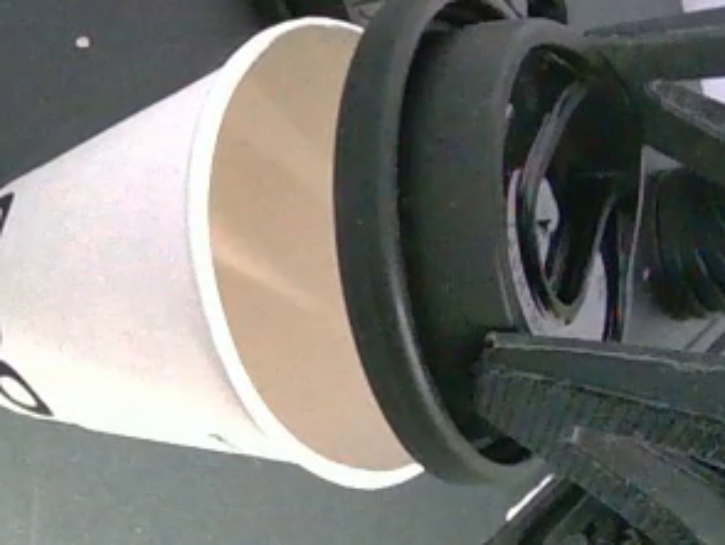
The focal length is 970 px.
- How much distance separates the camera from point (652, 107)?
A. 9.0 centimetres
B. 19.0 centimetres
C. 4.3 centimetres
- B.
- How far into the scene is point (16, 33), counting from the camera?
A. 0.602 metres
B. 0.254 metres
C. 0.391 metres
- B.
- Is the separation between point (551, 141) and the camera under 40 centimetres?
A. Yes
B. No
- A.
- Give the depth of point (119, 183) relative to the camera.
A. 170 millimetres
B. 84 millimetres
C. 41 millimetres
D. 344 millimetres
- A.
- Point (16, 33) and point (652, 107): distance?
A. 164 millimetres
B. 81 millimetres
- A.
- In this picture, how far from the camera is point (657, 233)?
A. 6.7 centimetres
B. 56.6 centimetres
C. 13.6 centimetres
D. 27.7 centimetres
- B.
